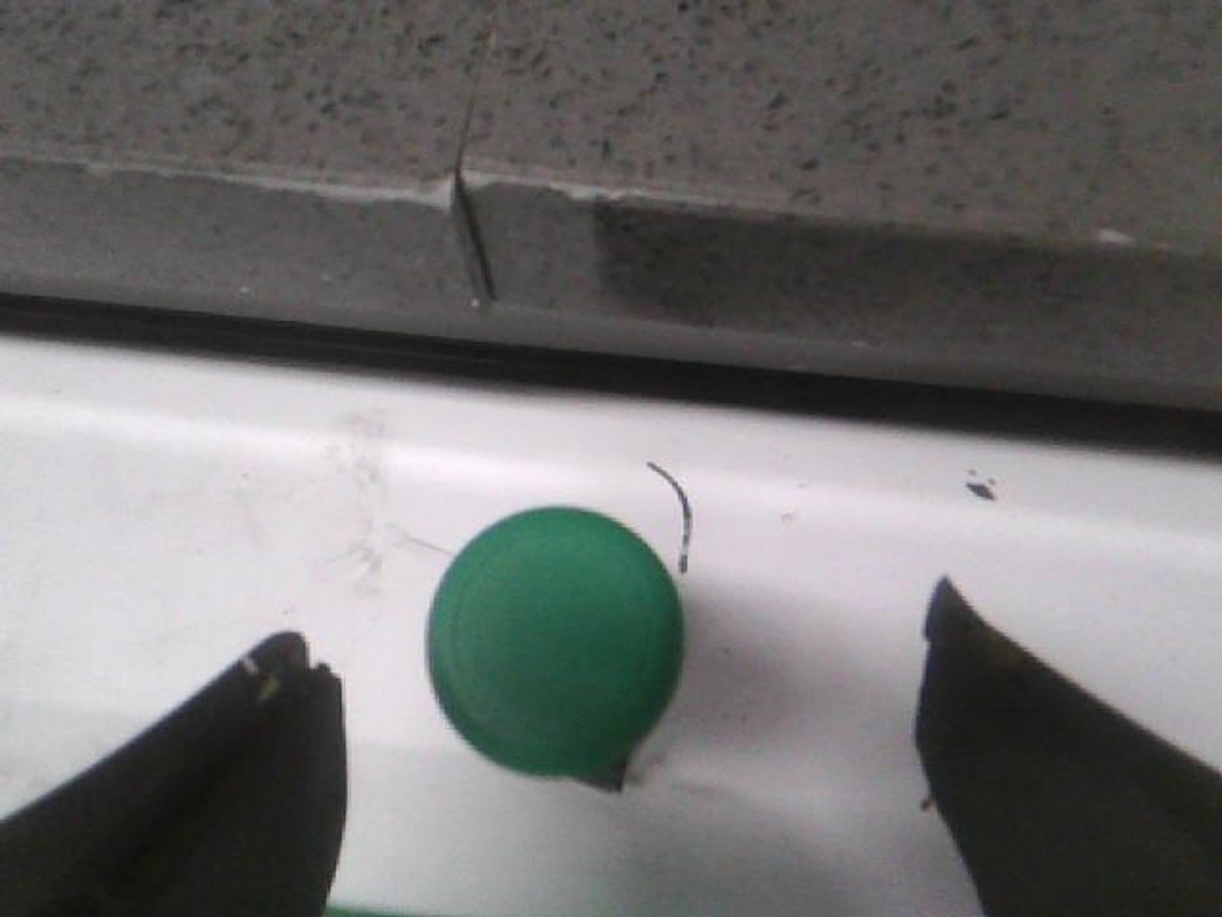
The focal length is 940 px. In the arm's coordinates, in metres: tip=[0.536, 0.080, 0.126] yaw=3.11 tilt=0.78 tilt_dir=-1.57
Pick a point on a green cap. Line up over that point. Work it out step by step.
Green cap: at (554, 642)
Spot straight below the gripper: (633, 713)
Error right in the image ≈ -0.011 m
Error up in the image ≈ 0.011 m
Image right, in the arm's axes = (cos(yaw), sin(yaw)) = (cos(3.11), sin(3.11)) = (-1.000, 0.032)
Image up, in the arm's axes = (-sin(yaw), cos(yaw)) = (-0.032, -1.000)
Move = error right * image right + error up * image up = -0.011 * (-1.000, 0.032) + 0.011 * (-0.032, -1.000) = (0.011, -0.011) m
Goal = tip + move = (0.536, 0.080) + (0.011, -0.011) = (0.547, 0.069) m
Length of the move = sqrt(0.011^2 + (-0.011)^2) = 0.016 m
Lined up before the move (within 0.02 m)? 0.016 < 0.02, so yes
